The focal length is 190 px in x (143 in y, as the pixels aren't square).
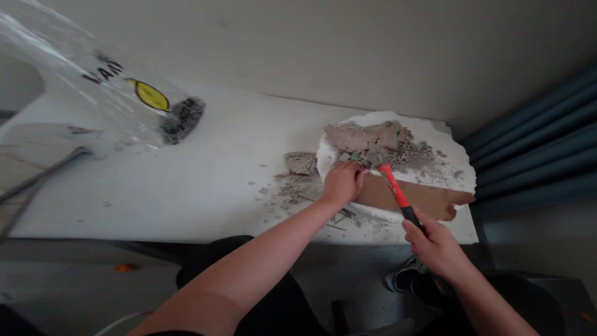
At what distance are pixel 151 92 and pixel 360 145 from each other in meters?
0.500

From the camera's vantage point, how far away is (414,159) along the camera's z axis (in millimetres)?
449

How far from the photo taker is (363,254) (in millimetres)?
750

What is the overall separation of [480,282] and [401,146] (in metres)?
0.402

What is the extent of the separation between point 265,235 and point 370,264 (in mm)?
674

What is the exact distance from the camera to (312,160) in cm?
56.2

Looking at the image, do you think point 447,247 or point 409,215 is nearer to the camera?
point 447,247

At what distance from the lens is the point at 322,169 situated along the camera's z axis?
458 millimetres

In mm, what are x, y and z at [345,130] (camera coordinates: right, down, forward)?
(125, -133, 509)

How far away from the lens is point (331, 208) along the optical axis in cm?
34.7

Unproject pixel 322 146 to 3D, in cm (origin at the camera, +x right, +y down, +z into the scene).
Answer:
(6.3, -7.0, 49.8)

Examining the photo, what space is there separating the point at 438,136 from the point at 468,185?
214 millimetres

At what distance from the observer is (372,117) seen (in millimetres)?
546

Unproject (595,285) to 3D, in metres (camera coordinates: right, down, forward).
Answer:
(0.840, 0.451, 0.293)

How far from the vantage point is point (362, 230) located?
1.509 ft

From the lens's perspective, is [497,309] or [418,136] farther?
[418,136]

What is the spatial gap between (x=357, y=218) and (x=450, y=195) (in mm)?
242

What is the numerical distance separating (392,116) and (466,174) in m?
0.309

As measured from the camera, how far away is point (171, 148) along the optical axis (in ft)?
2.155

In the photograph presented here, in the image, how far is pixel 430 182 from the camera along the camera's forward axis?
41.2 cm
